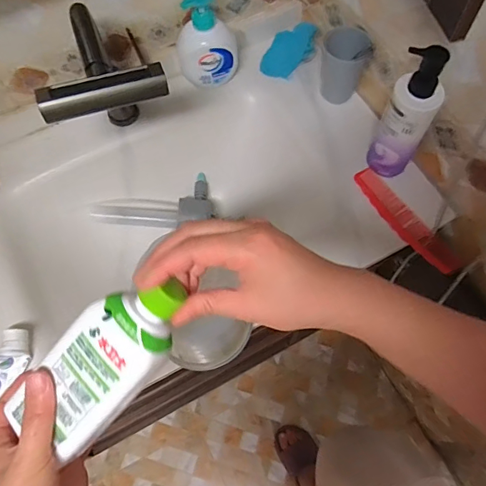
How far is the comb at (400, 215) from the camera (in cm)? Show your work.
Edge pixels: (356, 174), (455, 273)
Actual span ~ 22.1 cm
Span in the image = sqrt((455 - 356)**2 + (273 - 174)**2) = 140 px
Focal length ~ 430 px
Depth = focal length * actual span / span in the image = 430 * 22.1 / 140 = 67.9 cm
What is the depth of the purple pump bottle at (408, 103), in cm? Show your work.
Edge pixels: (438, 45), (384, 178)
Actual span ~ 21.0 cm
Span in the image = sqrt((438 - 384)**2 + (178 - 45)**2) = 144 px
Depth = focal length * actual span / span in the image = 430 * 21.0 / 144 = 62.7 cm
